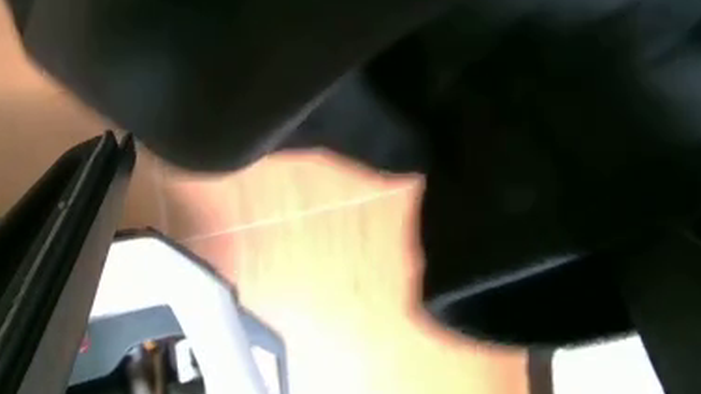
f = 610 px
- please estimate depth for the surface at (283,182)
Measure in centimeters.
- 121.2 centimeters.
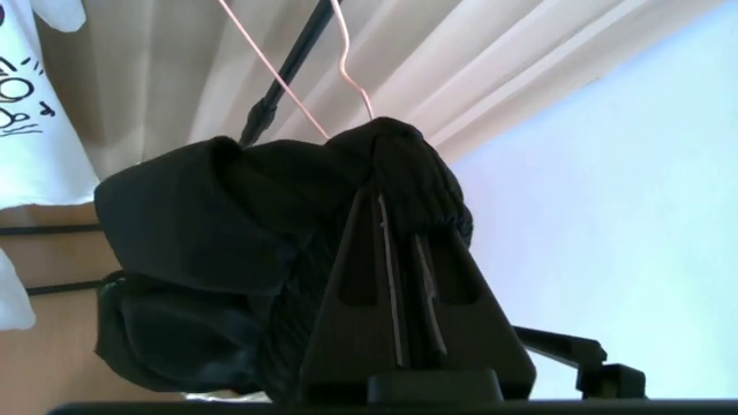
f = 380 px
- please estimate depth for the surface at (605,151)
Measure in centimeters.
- 107.3 centimeters.
